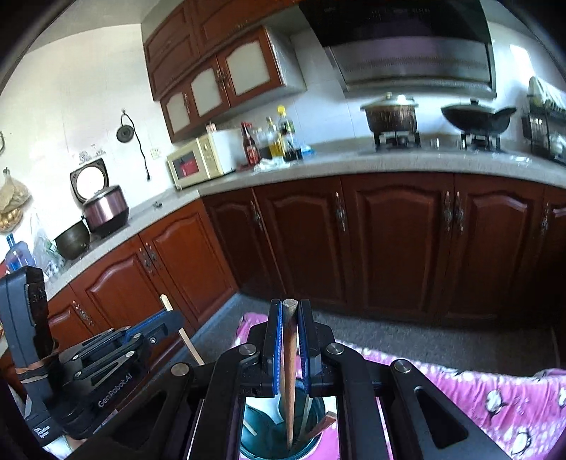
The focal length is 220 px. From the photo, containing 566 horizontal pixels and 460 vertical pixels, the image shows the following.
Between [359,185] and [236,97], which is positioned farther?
[236,97]

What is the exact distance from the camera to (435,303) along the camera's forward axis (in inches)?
29.67

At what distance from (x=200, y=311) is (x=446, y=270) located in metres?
1.267

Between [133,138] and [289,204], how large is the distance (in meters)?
1.304

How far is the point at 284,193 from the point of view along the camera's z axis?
86.6 cm

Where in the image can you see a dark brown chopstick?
[290, 372]

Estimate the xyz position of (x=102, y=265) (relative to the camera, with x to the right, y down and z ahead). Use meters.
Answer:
(-0.798, 0.060, 0.702)

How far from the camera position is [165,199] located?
3.954 feet

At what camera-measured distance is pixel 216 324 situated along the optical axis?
1305 millimetres

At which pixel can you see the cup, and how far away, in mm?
(269,432), 223 mm

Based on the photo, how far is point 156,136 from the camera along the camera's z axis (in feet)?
4.251

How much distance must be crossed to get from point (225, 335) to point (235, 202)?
762mm

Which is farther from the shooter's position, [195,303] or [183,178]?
[183,178]

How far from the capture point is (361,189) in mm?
697

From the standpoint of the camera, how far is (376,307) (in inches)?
37.15

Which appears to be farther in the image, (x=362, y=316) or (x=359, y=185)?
(x=362, y=316)

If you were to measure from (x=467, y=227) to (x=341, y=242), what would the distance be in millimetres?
502

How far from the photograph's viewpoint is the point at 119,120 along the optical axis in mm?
1005

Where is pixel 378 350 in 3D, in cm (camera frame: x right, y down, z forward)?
(43.0, 45.6, 87.2)
